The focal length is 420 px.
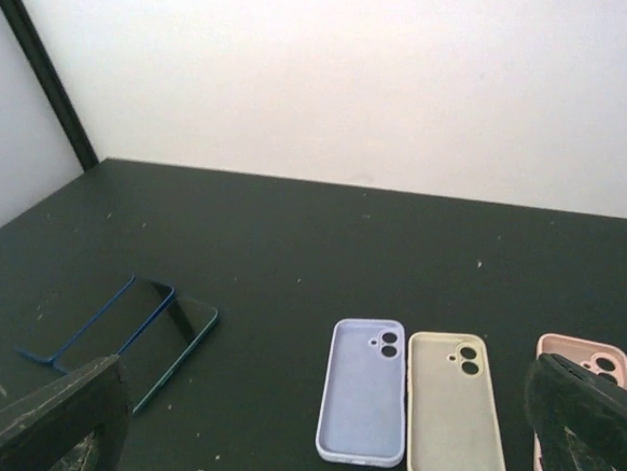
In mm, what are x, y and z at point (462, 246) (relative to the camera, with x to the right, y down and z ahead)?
(195, 14, 550)

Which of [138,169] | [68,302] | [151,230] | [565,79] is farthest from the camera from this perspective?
[138,169]

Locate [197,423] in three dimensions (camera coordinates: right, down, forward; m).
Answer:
(-0.111, 0.180, 0.404)

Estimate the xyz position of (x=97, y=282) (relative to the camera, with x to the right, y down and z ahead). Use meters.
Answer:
(-0.298, 0.065, 0.581)

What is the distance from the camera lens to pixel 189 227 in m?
0.666

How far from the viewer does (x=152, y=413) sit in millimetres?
419

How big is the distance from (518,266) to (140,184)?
662 millimetres

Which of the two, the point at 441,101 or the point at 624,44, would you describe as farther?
the point at 441,101

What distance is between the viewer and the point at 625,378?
14.85 inches

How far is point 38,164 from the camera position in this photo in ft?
2.792

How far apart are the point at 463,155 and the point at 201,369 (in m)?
0.443

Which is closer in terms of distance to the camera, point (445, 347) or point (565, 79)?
point (445, 347)

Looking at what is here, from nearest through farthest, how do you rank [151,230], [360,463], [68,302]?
[360,463]
[68,302]
[151,230]

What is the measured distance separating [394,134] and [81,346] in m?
0.497

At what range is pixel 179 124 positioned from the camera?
0.780m

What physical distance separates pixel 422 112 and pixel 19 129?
0.756m

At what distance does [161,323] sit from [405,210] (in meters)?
0.370

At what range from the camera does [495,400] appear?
0.382 metres

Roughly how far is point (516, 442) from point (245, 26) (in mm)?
604

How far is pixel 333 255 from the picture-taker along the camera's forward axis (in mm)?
569

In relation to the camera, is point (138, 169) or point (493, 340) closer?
point (493, 340)

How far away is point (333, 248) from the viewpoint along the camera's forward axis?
0.582 meters

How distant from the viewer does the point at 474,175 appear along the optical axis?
605mm
